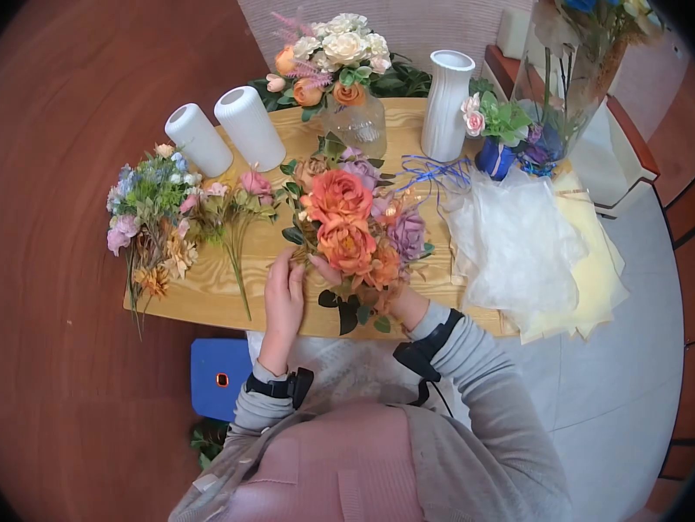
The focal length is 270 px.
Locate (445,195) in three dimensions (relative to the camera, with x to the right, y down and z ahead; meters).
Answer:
(0.194, -0.128, 0.490)

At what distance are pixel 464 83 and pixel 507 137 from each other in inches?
4.48

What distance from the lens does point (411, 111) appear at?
586 millimetres

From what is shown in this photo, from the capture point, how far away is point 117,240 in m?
0.46

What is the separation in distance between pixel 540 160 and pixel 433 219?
335 mm

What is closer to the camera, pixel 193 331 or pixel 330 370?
pixel 330 370

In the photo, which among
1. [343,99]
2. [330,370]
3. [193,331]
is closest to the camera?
[343,99]

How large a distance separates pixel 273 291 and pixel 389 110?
534mm

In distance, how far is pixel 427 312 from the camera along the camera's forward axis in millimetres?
360

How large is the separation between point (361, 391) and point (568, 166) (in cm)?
70.3

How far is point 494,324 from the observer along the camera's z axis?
1.302ft

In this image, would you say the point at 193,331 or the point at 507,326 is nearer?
the point at 507,326

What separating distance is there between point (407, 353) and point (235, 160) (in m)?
0.61

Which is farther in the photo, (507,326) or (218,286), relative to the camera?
(218,286)

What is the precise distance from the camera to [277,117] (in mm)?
680

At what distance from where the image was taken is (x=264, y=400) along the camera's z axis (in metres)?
0.35

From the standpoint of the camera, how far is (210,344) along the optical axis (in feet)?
2.57

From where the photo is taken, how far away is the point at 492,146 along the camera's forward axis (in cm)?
43.2

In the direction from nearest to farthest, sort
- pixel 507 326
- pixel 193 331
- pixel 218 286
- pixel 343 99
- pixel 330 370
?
1. pixel 343 99
2. pixel 507 326
3. pixel 218 286
4. pixel 330 370
5. pixel 193 331

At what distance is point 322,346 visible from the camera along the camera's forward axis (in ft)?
1.94

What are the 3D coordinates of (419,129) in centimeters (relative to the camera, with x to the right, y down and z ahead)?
(17.3, -31.3, 56.4)

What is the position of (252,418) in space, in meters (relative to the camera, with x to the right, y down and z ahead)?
(-0.145, 0.242, 0.340)

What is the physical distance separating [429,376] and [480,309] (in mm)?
143
